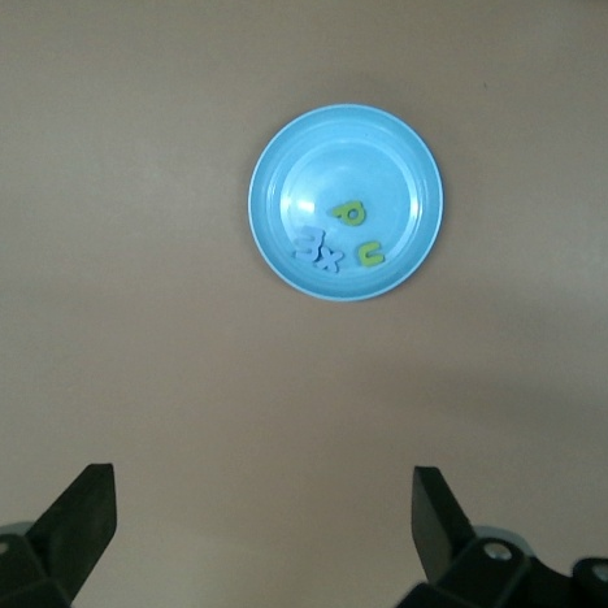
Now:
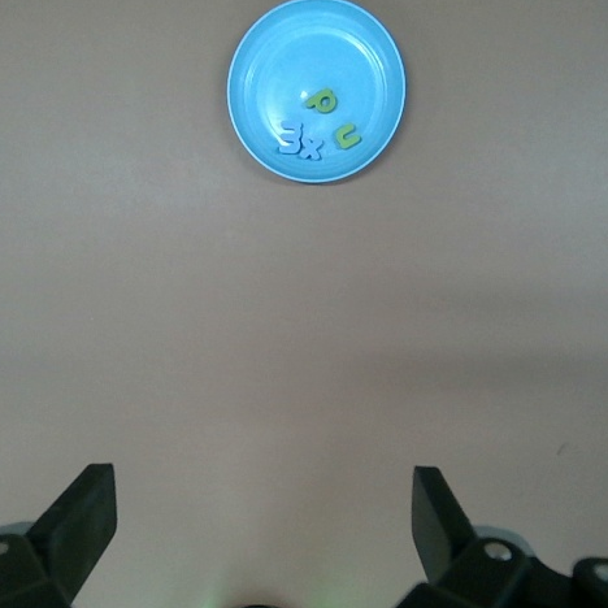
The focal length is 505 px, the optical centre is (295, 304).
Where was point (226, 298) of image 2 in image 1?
[213, 396]
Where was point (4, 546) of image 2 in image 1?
on the gripper
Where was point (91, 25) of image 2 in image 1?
[120, 89]
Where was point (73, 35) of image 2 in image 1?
[99, 97]
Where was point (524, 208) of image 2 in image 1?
[548, 362]
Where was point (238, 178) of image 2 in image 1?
[247, 275]
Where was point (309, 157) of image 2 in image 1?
[326, 269]
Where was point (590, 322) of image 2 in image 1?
[599, 494]
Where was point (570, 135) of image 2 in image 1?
out of view
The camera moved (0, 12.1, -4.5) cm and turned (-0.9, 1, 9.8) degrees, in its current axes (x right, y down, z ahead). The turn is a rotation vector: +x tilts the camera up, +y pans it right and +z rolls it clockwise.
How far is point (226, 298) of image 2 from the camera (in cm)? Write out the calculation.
Match in image 1: (213, 396)
Lens distortion: small
Corrected for the turn = (213, 396) rotated by (0.9, -1, -9.8) degrees = (220, 401)
Shift in y = 401 − 298 = 103 px
Pixels from centre = 401 − 304 = 97 px
Depth = (focal length × move down − pixels from centre × move ahead) / shift = (505 × 12.1 − 97 × (-4.5)) / 103 = (6110.5 − (-436.5)) / 103 = 6547 / 103 = 63.6 cm
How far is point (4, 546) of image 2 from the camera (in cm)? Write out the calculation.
Match in image 1: it moves with the camera, so can't triangulate
Depth ≈ 10.5 cm
